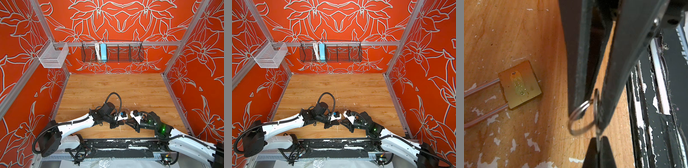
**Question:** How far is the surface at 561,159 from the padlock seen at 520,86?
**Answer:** approx. 4.3 inches

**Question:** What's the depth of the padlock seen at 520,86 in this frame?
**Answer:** approx. 8.9 inches

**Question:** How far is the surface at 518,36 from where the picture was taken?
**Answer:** approx. 10.7 inches

